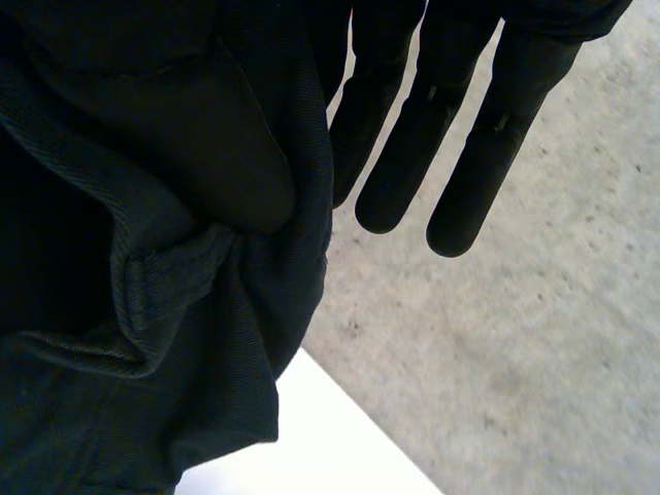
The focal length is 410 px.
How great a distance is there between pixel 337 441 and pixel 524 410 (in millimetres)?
229

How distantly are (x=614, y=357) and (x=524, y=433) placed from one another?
135 mm

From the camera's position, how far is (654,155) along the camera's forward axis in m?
0.46

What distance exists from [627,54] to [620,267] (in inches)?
9.96

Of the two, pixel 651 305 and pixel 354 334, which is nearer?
pixel 651 305

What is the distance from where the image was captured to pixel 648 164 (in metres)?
0.46

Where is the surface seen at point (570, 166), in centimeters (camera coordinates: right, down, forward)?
(29.5, -9.4, 48.6)

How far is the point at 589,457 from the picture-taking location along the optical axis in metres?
0.45

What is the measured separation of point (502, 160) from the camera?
0.415ft

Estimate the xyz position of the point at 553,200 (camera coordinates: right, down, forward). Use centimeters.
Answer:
(27.5, -5.3, 49.0)

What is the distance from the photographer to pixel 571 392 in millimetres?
465

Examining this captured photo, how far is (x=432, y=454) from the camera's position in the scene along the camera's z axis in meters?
0.51

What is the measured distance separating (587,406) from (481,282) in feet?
0.59

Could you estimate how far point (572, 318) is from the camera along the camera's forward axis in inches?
18.57

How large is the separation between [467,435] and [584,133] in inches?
15.55

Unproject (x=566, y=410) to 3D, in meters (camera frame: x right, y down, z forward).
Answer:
(0.278, 0.193, 0.466)

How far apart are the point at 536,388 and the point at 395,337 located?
17.6 centimetres

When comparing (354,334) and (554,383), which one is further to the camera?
(354,334)

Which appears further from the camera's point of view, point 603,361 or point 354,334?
point 354,334

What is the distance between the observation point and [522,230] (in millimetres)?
499

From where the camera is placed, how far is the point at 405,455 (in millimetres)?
524
